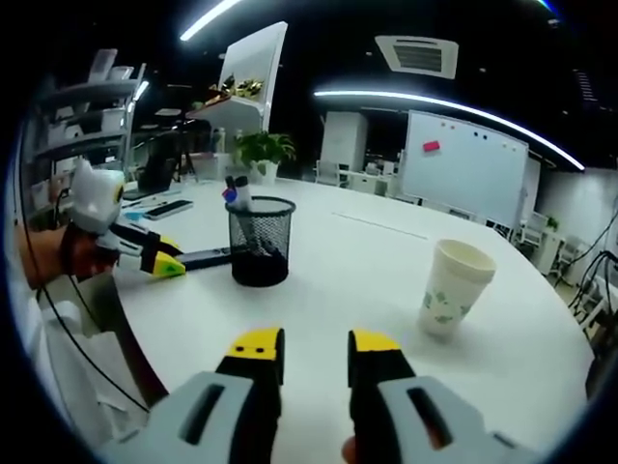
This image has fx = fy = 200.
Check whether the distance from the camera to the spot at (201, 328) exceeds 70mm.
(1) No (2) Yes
2
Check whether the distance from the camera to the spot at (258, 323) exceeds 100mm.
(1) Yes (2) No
1
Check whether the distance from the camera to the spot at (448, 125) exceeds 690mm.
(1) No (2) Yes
2
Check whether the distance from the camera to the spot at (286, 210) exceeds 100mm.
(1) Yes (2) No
1
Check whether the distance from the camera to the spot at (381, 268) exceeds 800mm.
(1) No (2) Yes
1
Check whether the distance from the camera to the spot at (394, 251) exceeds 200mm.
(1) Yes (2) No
1
